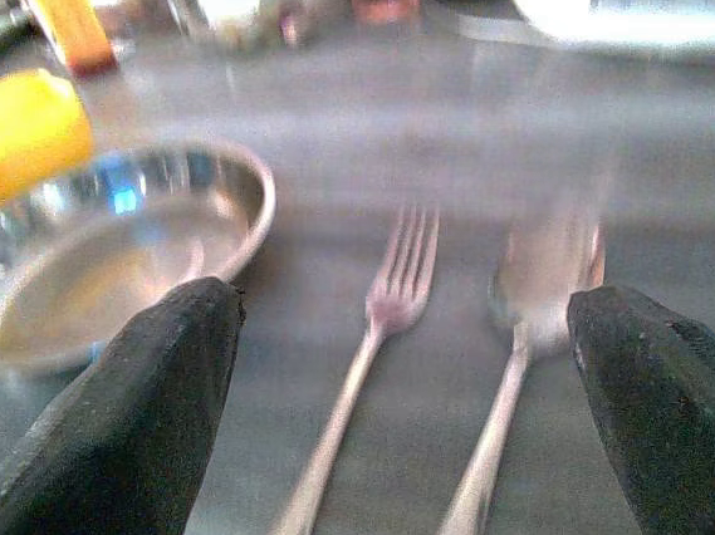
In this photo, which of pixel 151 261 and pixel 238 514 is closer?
pixel 238 514

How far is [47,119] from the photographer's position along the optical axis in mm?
289

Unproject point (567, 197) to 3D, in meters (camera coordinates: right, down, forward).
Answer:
(0.101, -0.034, 0.242)

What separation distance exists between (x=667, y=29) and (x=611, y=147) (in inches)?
4.37

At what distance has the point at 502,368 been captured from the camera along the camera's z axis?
17.5cm

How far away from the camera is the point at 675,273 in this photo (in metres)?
0.19

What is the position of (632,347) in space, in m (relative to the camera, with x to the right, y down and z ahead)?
(0.042, 0.012, 0.077)

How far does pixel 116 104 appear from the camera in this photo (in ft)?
1.51

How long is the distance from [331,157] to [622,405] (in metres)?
0.26

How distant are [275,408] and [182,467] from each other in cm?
10.8

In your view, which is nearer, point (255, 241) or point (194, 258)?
point (255, 241)

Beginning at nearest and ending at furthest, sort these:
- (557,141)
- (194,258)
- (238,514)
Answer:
(238,514)
(194,258)
(557,141)

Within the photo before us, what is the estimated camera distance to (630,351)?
78mm

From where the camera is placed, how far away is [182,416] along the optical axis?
0.240ft

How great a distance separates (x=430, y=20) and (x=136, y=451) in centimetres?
49.8

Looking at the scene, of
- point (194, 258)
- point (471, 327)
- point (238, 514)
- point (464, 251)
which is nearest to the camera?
point (238, 514)

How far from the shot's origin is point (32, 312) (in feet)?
0.78

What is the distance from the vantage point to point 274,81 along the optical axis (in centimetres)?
43.1

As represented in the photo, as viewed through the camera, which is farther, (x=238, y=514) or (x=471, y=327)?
(x=471, y=327)

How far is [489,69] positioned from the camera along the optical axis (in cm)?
37.2

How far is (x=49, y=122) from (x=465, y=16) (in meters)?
0.36

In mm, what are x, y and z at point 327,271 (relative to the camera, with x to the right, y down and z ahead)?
(-14, 2, 230)

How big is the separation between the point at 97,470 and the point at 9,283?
0.776 ft
